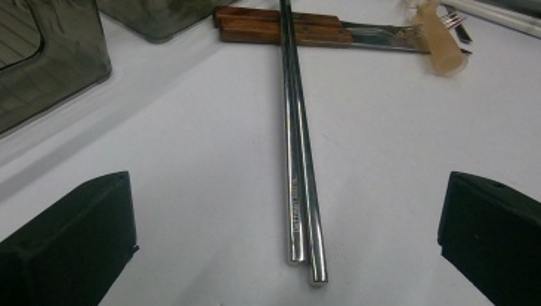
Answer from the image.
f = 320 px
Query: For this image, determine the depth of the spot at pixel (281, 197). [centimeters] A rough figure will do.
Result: about 16 centimeters
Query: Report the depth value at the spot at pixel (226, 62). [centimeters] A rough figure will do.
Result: about 21 centimeters
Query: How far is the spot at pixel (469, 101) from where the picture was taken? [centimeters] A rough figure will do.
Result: about 23 centimeters
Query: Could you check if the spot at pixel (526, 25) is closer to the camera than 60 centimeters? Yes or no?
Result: yes
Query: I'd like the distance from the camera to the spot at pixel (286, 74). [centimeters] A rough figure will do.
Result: about 20 centimeters
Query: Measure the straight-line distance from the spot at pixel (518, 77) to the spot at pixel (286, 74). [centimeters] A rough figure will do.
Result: about 20 centimeters
